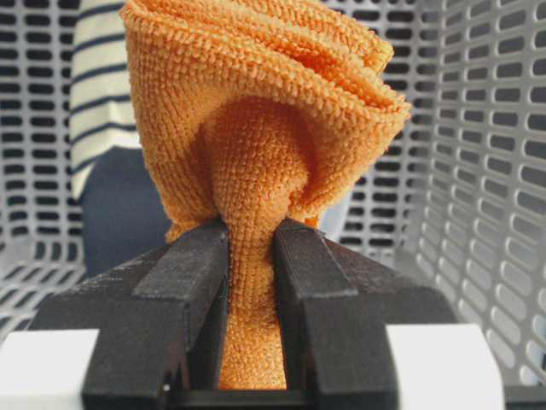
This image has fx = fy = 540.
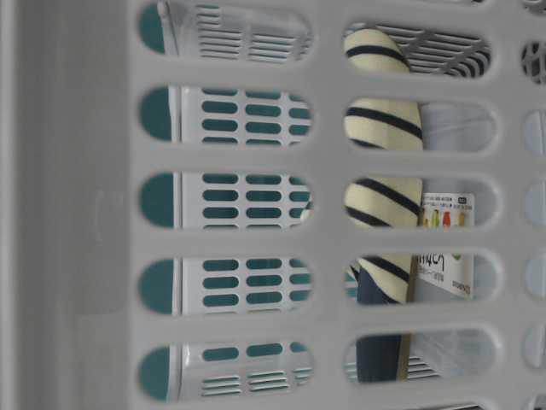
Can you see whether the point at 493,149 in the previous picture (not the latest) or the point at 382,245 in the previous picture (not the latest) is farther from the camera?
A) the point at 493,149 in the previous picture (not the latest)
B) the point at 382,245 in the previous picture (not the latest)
B
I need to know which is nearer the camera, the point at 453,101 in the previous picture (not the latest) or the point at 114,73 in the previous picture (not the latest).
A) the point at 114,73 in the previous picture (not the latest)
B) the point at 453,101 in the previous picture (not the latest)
A
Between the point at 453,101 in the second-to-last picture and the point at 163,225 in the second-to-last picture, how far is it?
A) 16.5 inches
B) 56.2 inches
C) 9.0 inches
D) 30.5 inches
C
